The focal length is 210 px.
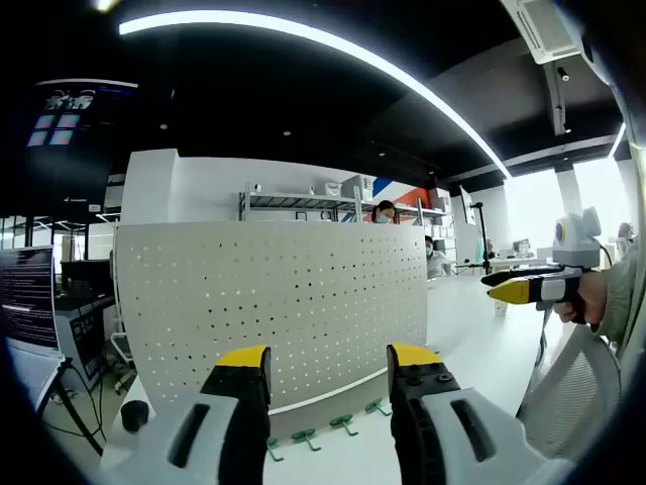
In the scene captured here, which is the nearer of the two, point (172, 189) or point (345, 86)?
point (345, 86)

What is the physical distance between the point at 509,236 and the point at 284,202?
16.819 feet

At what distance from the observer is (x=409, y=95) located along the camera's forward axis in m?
2.077

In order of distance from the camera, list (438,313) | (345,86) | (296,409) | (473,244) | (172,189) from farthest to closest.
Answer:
1. (473,244)
2. (172,189)
3. (345,86)
4. (438,313)
5. (296,409)

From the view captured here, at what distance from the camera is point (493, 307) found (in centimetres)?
74.7

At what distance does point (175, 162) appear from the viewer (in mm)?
2106

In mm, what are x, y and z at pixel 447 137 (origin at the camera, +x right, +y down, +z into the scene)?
(2149, -1950, 2995)

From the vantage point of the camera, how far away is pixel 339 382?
40.0cm

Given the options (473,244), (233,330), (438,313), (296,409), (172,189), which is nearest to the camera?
(233,330)

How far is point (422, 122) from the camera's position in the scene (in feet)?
8.649

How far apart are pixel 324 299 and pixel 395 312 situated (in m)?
0.209

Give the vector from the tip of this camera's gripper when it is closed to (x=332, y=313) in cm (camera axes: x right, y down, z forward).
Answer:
(1.4, 7.8, 27.8)

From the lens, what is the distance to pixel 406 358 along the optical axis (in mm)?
90

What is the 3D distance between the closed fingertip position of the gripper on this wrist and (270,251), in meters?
0.248

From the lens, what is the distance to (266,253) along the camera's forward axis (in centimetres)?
34.7

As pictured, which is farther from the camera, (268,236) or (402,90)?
(402,90)

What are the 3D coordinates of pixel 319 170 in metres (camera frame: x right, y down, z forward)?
(-0.122, -1.264, 3.341)

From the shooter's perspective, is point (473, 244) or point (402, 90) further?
point (473, 244)

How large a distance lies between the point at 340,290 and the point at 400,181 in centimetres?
450.6

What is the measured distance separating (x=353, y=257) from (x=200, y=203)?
2674 millimetres

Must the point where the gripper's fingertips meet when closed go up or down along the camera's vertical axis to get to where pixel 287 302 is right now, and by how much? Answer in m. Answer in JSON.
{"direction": "down", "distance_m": 0.045}

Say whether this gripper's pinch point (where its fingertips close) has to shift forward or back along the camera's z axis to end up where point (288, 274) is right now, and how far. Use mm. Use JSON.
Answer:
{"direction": "forward", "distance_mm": 239}

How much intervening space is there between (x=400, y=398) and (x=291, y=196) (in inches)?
102.58

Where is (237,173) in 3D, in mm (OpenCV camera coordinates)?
(-1247, -1038, 2680)

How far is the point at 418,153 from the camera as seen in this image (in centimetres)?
351.9

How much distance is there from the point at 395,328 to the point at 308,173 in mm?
3102

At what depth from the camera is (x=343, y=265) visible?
42.2cm
